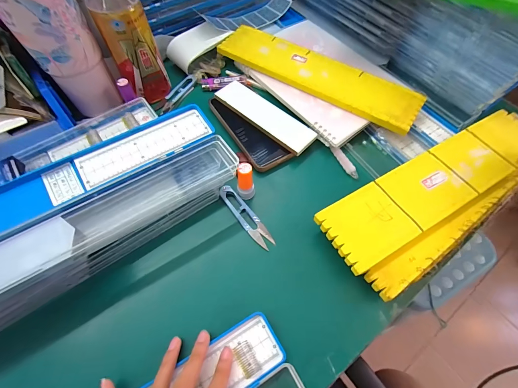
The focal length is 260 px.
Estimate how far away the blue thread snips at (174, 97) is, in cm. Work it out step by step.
Edges: (195, 76), (158, 114)
True size ≈ 9.2 cm
Apparent size = √((195 − 158)² + (114 − 76)²) = 53 px
Depth = focal length × true size ÷ apparent size = 260 × 9.2 ÷ 53 = 45.1 cm
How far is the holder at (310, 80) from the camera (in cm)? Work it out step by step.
Edges: (227, 37), (416, 118)
True size ≈ 33.7 cm
Apparent size = √((416 − 227)² + (118 − 37)²) = 206 px
Depth = focal length × true size ÷ apparent size = 260 × 33.7 ÷ 206 = 42.5 cm
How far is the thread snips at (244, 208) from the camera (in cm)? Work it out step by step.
Edges: (223, 185), (274, 244)
True size ≈ 10.1 cm
Apparent size = √((274 − 223)² + (244 − 185)²) = 78 px
Depth = focal length × true size ÷ apparent size = 260 × 10.1 ÷ 78 = 33.7 cm
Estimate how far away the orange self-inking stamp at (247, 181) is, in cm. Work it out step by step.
Edges: (243, 162), (247, 200)
True size ≈ 4.9 cm
Apparent size = √((247 − 243)² + (200 − 162)²) = 38 px
Depth = focal length × true size ÷ apparent size = 260 × 4.9 ÷ 38 = 33.5 cm
